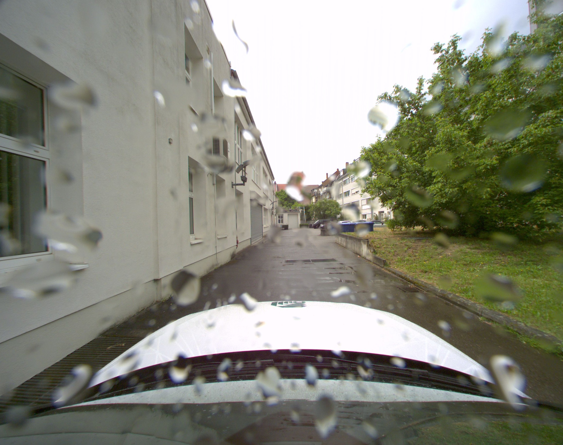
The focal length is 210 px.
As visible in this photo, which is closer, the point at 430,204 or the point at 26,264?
the point at 26,264

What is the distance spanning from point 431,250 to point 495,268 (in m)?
1.80

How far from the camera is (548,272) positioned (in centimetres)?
455

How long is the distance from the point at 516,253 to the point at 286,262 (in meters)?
6.98

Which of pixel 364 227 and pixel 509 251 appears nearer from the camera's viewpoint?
pixel 509 251

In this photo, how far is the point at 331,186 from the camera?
64.5 m

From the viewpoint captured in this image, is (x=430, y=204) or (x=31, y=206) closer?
(x=31, y=206)

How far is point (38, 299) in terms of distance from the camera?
2.18 meters

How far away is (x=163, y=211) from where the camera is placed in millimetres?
4217

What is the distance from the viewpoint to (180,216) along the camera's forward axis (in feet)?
15.8

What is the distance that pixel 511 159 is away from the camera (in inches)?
238

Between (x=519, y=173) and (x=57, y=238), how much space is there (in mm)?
12104

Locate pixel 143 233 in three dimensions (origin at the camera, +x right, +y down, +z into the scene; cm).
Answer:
(-255, 22, 380)

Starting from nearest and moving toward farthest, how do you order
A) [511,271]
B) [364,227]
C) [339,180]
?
[511,271]
[364,227]
[339,180]

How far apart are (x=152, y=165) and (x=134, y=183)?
636mm

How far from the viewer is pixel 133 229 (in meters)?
3.54

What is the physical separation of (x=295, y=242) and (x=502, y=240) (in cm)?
1135

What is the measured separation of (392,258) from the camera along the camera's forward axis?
7195 mm

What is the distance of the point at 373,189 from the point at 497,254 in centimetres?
505

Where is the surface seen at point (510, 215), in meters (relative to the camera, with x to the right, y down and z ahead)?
(7.24, -0.20, 6.79)

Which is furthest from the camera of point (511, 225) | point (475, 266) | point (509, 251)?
point (511, 225)

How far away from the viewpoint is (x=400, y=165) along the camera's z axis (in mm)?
8621

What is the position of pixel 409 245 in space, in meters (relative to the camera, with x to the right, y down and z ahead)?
(4.52, 0.86, 7.66)
